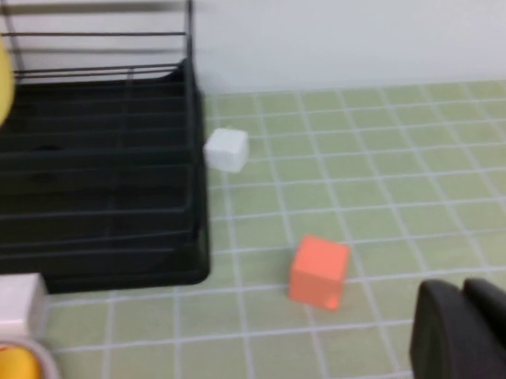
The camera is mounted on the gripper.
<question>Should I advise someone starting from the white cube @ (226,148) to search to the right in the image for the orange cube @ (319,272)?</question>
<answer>yes</answer>
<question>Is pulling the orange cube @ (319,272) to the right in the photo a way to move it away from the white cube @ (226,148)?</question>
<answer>yes</answer>
